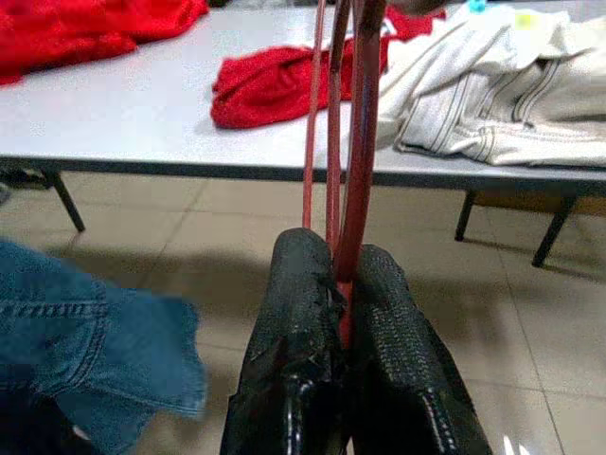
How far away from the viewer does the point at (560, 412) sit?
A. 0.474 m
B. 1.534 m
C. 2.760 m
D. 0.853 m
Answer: D
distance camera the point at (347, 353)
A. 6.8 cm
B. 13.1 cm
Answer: A
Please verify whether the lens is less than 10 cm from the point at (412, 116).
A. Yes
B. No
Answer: B
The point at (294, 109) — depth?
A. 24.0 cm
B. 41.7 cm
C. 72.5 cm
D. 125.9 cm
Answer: B
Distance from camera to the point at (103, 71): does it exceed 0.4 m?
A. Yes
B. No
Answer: A
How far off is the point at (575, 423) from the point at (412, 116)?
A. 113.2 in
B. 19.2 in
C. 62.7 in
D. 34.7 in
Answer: D
